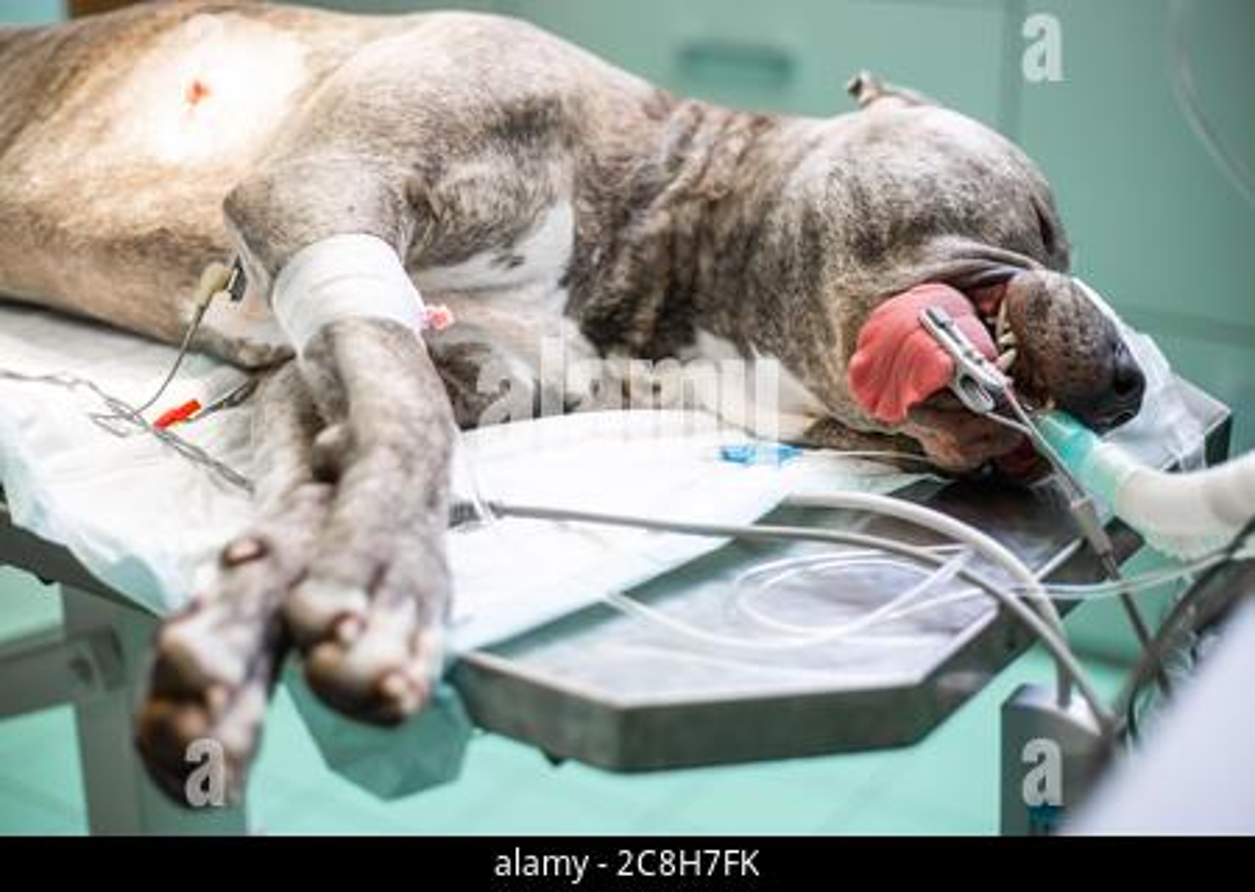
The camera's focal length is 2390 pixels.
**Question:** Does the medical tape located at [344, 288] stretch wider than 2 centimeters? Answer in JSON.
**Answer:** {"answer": true}

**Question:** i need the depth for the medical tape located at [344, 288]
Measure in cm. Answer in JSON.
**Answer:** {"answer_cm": 118.3}

